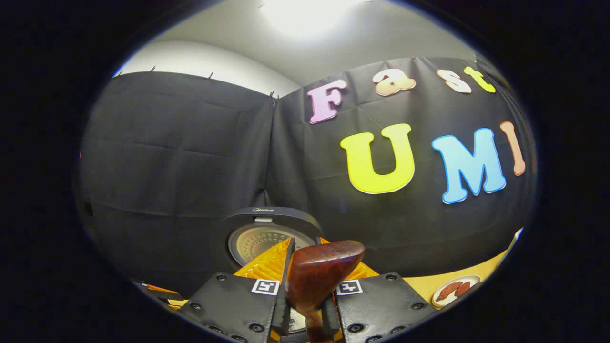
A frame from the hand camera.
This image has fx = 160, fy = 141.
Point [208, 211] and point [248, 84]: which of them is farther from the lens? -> point [248, 84]
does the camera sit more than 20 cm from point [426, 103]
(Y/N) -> Y
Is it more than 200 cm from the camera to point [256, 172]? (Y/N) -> N
